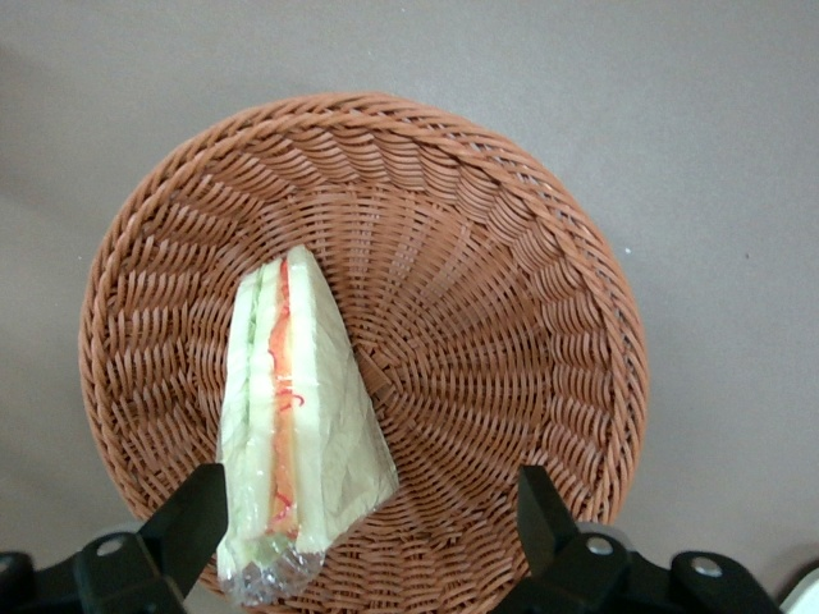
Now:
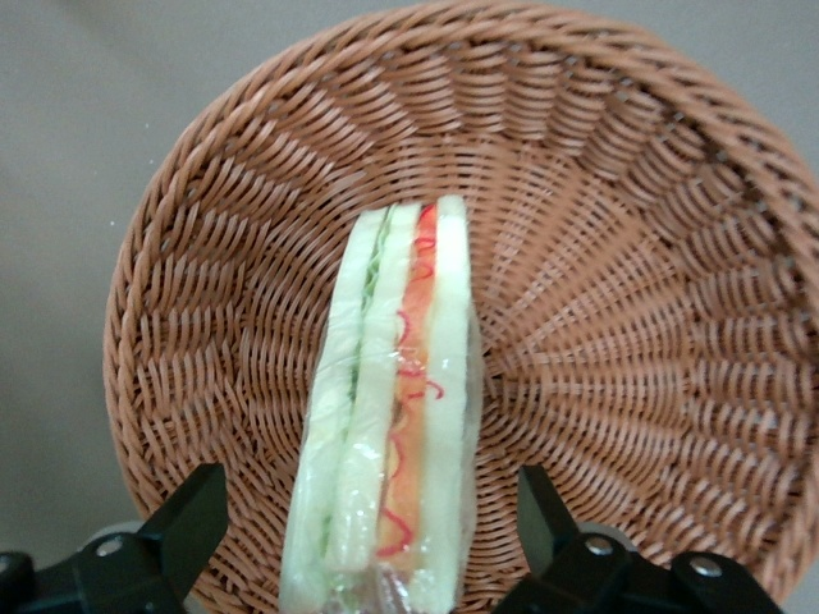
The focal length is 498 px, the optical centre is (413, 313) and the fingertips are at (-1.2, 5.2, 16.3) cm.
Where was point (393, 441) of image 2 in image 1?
[272, 445]
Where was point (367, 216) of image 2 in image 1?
[246, 279]
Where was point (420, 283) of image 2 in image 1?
[281, 323]
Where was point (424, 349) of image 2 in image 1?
[287, 373]
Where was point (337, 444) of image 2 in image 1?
[233, 457]
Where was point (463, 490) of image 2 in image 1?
[331, 464]
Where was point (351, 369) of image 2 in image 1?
[242, 400]
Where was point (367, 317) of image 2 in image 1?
[251, 359]
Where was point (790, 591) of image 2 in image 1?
[617, 507]
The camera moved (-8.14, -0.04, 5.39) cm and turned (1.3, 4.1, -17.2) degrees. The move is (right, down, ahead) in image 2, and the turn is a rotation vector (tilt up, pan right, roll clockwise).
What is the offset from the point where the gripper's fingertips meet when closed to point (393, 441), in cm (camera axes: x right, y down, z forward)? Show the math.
Match in image 1: (272, 445)
Lens distortion: small
Corrected for the turn = (272, 445) rotated by (-1.3, -4.1, 17.2) degrees = (196, 406)
Shift in x = 196 - 393 = -197 px
Pixels from centre = 196 - 413 = -217 px
Depth = (focal length * move right - pixels from centre * move ahead) / shift = (498 * (-8.14) - (-217) * 5.39) / (-197) = (-4053.72 - (-1169.63)) / (-197) = -2884.09 / (-197) = 14.6 cm
Right of the camera = (x - centre x) * depth / focal length = (393 - 413) * 14.6 / 498 = -0.6 cm
Down from the camera = (y - centre y) * depth / focal length = (441 - 313) * 14.6 / 498 = 3.8 cm
From the fingertips = (right, down, depth) - fingertips = (-0.6, 3.8, 14.6) - (-1.2, 5.2, 16.3) = (0.6, -1.4, -1.7) cm
Between the fingers? maybe
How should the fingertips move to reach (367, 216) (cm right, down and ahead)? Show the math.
Match in image 1: (246, 279)
Lens distortion: small
Corrected for the turn = (246, 279) rotated by (-1.3, -4.1, 17.2) degrees = (223, 235)
Shift in x = 223 - 367 = -144 px
Pixels from centre = 223 - 413 = -190 px
Depth = (focal length * move right - pixels from centre * move ahead) / shift = (498 * (-8.14) - (-190) * 5.39) / (-144) = (-4053.72 - (-1024.1)) / (-144) = -3029.62 / (-144) = 21.0 cm
Right of the camera = (x - centre x) * depth / focal length = (367 - 413) * 21.0 / 498 = -1.9 cm
Down from the camera = (y - centre y) * depth / focal length = (216 - 313) * 21.0 / 498 = -4.1 cm
From the fingertips = (right, down, depth) - fingertips = (-1.9, -4.1, 21.0) - (-1.2, 5.2, 16.3) = (-0.7, -9.3, 4.7) cm
Between the fingers? no
